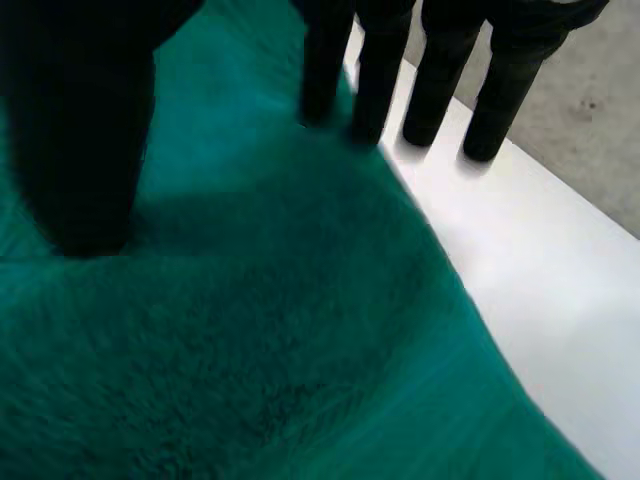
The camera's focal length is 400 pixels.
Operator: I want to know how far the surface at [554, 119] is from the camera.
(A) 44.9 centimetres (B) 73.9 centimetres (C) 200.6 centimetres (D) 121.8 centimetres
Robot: A
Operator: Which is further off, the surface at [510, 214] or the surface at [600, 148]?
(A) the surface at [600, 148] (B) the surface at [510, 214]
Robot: A
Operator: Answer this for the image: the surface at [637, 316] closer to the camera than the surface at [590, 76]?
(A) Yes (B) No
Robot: A
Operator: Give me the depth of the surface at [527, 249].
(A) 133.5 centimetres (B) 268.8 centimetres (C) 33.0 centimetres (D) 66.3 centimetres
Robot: C
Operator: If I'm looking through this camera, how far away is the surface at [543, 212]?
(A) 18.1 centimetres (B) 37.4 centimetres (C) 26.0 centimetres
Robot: B
